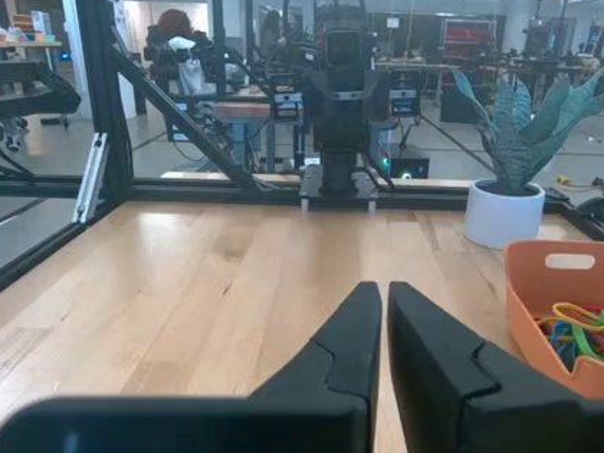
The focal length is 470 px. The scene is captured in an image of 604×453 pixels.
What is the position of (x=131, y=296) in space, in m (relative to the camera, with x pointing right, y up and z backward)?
(-0.173, -0.072, -0.489)

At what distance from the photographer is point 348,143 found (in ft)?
2.330

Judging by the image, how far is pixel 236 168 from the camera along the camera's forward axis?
0.769m

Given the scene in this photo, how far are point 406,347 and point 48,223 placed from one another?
726 millimetres

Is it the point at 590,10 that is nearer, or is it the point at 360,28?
the point at 360,28

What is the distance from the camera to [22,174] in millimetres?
844

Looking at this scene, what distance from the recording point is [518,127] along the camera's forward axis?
0.578 meters

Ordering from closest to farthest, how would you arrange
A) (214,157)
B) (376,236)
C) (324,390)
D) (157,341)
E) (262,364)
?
(324,390) < (262,364) < (157,341) < (376,236) < (214,157)

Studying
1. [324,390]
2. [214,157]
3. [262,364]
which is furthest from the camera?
[214,157]

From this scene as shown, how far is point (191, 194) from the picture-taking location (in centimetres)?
78.9

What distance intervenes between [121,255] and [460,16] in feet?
11.365

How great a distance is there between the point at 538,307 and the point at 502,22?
3.449 m

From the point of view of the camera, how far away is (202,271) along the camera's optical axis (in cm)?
54.7

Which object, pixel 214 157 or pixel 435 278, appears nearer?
pixel 435 278

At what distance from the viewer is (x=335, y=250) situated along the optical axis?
1.980ft

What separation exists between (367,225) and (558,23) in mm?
3448

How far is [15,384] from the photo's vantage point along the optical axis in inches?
14.26

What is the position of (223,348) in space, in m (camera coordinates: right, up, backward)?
(-0.066, -0.105, -0.403)

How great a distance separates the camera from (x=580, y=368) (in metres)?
0.266

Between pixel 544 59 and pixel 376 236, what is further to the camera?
pixel 544 59

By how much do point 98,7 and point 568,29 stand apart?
11.953ft

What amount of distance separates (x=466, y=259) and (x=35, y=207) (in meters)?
0.667

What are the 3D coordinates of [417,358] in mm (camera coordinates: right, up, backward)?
(20, -23, -80)
